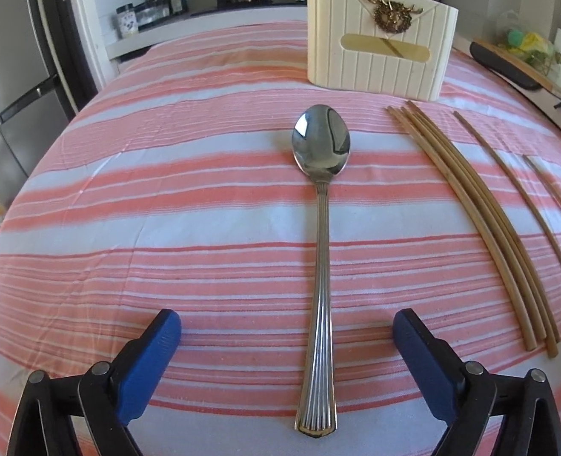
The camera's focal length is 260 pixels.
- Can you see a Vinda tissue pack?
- No
- Compare the depth of the pink-and-white striped tablecloth at <159, 222> and pixel <141, 127>; which is closer to the camera? If it isn't there, say 'absent'.
- From the camera's viewpoint, the closer of the pink-and-white striped tablecloth at <159, 222> and pixel <141, 127> is the pink-and-white striped tablecloth at <159, 222>.
- Between pixel <419, 41> and pixel <250, 271>, what's closest to the camera?
- Pixel <419, 41> and pixel <250, 271> differ in depth, and the closer of them is pixel <250, 271>.
- how far away is the ribbed silver metal spoon at <320, 250> from the camera in this shot
If it isn't there, say 'absent'.
- The camera is separated from the ribbed silver metal spoon at <320, 250> by 131 mm.
